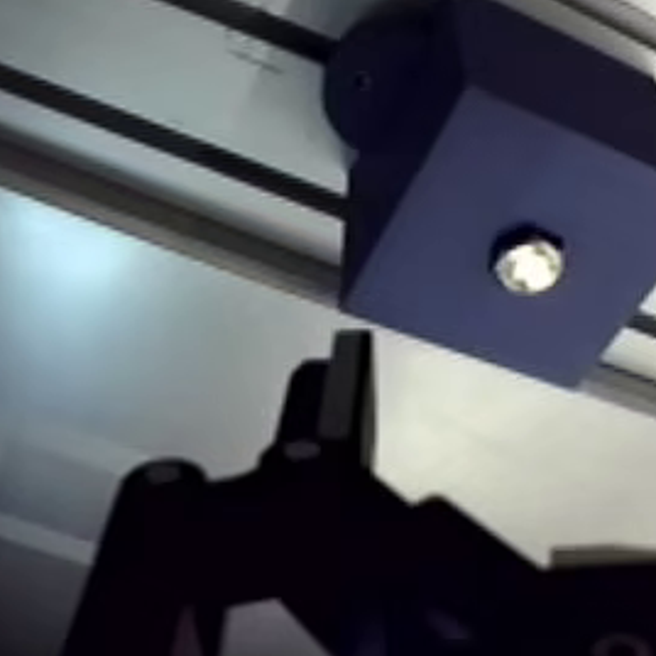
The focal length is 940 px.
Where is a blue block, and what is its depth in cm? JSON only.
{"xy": [512, 133], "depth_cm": 22.0}
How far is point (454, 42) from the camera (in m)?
0.23
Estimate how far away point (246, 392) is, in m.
0.35
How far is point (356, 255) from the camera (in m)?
0.25
